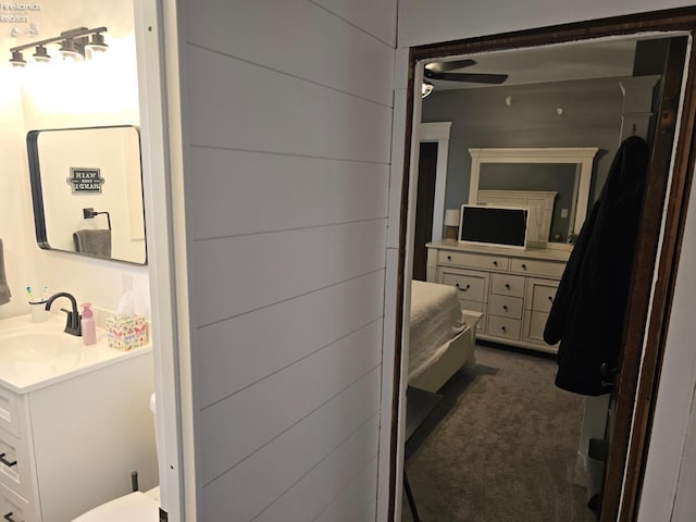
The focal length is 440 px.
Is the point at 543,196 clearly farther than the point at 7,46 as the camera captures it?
Yes

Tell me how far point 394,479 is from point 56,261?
6.59ft

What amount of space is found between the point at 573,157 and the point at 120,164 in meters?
3.76

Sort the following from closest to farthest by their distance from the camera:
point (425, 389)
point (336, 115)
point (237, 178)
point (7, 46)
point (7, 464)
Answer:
1. point (237, 178)
2. point (336, 115)
3. point (7, 464)
4. point (7, 46)
5. point (425, 389)

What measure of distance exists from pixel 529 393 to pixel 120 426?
115 inches

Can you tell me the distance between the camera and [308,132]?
1.01 m

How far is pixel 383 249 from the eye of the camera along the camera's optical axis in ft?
4.64

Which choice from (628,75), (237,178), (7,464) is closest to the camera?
(237,178)

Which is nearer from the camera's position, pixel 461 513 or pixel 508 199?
pixel 461 513

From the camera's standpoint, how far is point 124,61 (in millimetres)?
1832

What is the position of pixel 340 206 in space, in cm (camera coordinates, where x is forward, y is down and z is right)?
(117, -15, -2)

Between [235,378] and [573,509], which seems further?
[573,509]

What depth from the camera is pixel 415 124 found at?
138cm

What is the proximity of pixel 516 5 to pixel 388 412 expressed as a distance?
1278 millimetres

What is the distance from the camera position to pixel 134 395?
6.21 feet

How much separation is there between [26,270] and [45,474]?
120cm

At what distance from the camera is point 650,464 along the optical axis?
116 cm

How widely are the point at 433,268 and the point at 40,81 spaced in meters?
3.57

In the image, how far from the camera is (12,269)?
2312 mm

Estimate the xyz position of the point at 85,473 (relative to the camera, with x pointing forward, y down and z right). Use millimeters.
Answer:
(1749, 844, -1043)

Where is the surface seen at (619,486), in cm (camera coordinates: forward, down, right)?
(127, 65, 78)

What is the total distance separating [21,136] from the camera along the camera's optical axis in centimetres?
223

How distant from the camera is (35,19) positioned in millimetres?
2049
